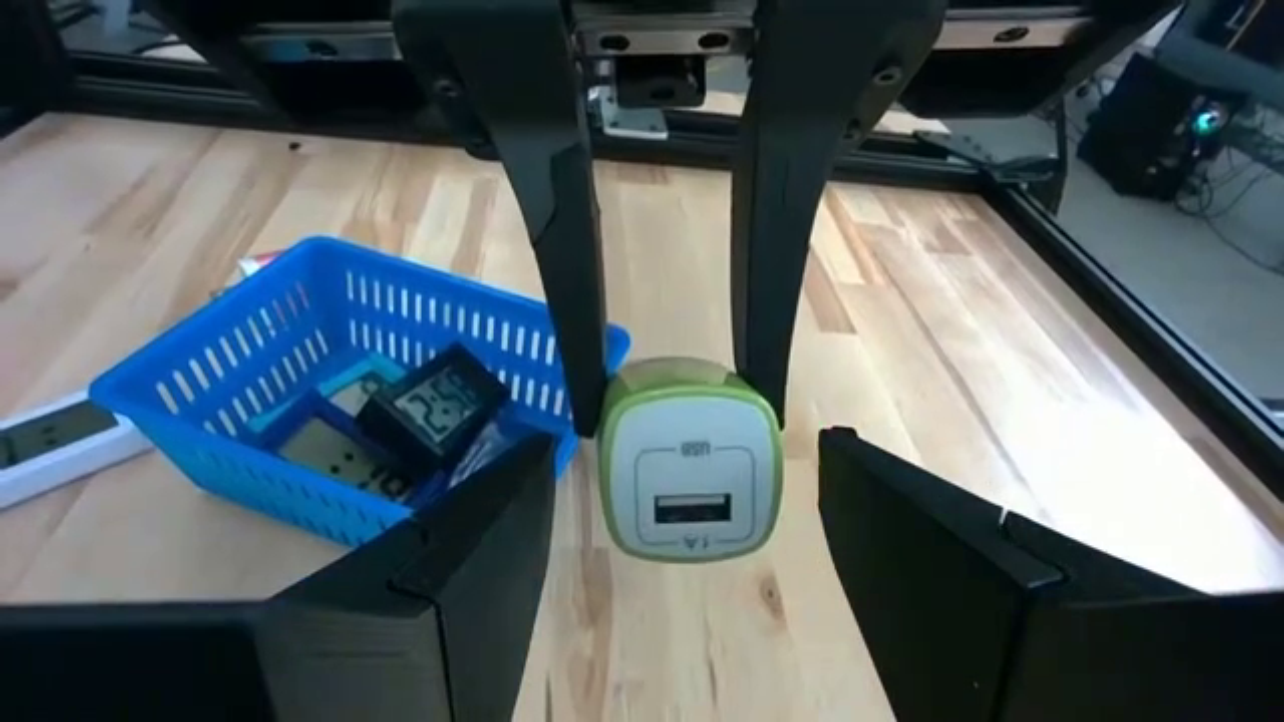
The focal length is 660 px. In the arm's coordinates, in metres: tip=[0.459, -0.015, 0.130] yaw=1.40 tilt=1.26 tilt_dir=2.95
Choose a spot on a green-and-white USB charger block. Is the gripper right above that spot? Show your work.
Green-and-white USB charger block: at (689, 440)
Spot straight below the gripper: (702, 465)
Error right in the picture ≈ -0.004 m
Error up in the picture ≈ -0.003 m
Picture right, in the arm's axes = (cos(yaw), sin(yaw)) = (cos(1.40), sin(1.40)) = (0.170, 0.985)
Picture up, in the arm's axes = (-sin(yaw), cos(yaw)) = (-0.985, 0.170)
Move = error right * picture right + error up * picture up = -0.004 * (0.170, 0.985) + (-0.003) * (-0.985, 0.170) = (0.002, -0.004) m
Goal = tip + move = (0.459, -0.015) + (0.002, -0.004) = (0.461, -0.019) m
Distance to move = sqrt(0.002^2 + (-0.004)^2) = 0.004 m
Lined up (within 0.02 m)? 0.004 < 0.02, so yes
